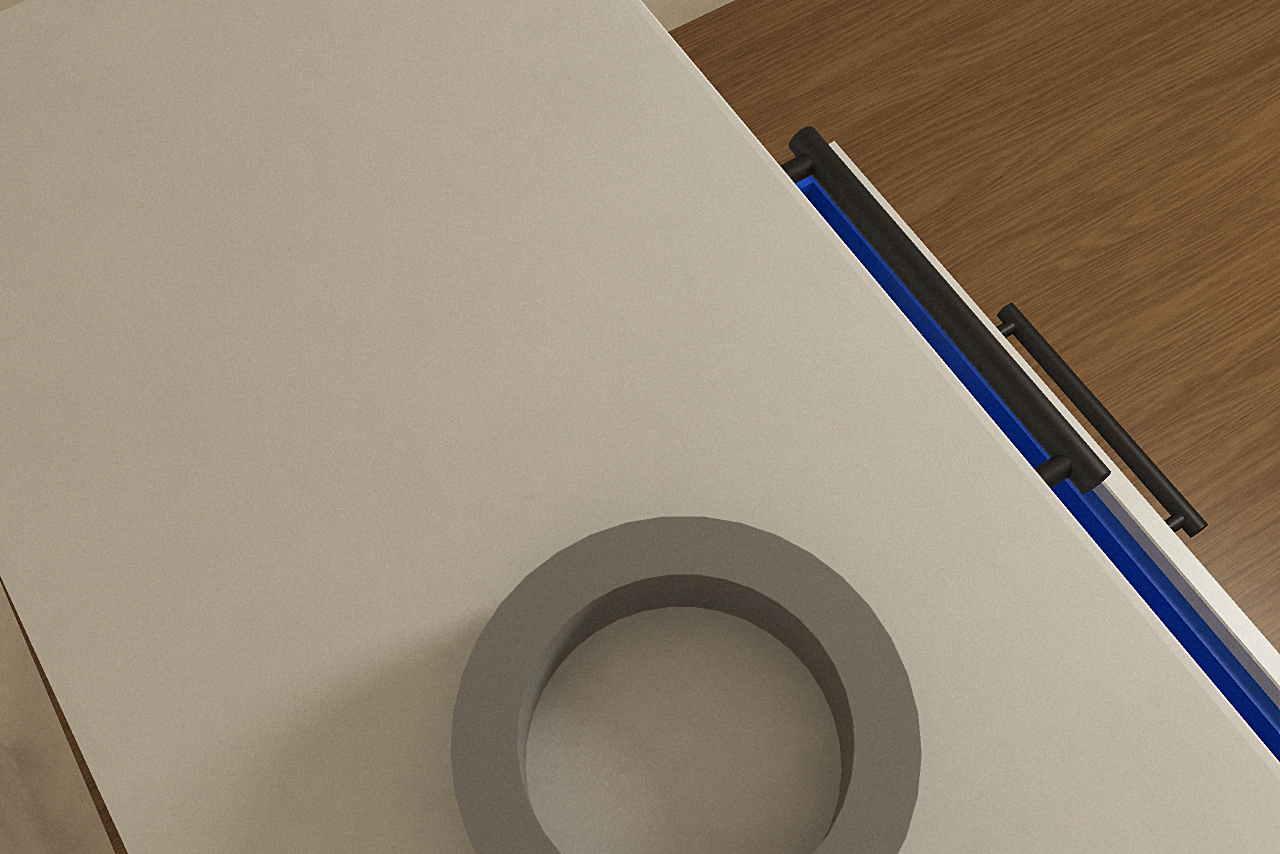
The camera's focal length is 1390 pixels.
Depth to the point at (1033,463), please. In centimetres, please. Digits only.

71.1

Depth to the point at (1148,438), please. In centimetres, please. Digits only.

88.2

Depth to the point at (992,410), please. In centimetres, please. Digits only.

72.1

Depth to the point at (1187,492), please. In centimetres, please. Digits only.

86.5

